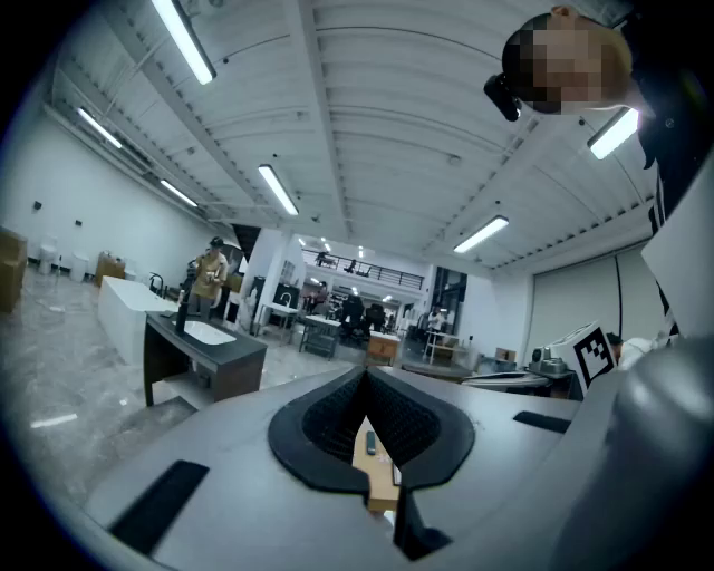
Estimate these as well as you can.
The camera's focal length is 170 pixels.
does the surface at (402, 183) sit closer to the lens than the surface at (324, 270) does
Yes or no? Yes
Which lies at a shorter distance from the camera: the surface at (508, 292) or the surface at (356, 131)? The surface at (356, 131)
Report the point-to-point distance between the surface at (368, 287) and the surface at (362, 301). 0.74 m
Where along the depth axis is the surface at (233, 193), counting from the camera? 2.98 m
